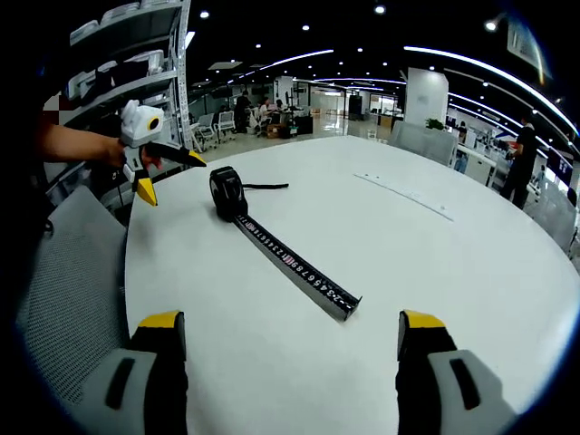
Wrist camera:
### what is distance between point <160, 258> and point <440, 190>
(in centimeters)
Straight line: 70.1 centimeters.

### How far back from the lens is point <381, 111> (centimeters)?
I'd estimate 471.0 centimeters.

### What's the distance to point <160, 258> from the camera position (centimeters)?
It's roughly 24.8 centimeters from the lens.

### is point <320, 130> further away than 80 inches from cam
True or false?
true

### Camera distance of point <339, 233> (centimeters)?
The camera is 29.7 centimeters from point <339, 233>.

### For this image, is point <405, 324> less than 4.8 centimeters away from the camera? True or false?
false

